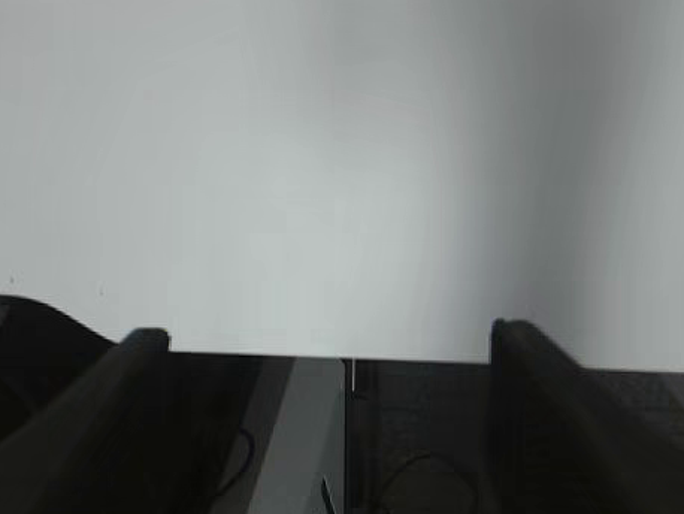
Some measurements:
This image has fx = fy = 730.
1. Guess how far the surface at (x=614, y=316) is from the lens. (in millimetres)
It's about 309 millimetres away.
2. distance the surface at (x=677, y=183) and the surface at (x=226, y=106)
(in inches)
Just about 7.2 inches.
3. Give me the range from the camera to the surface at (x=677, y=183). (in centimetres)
28.9 centimetres or so.
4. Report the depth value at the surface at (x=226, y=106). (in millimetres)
Roughly 298 millimetres from the viewpoint.
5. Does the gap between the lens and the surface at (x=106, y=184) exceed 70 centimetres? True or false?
False
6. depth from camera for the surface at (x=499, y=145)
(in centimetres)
Approximately 29.2 centimetres.
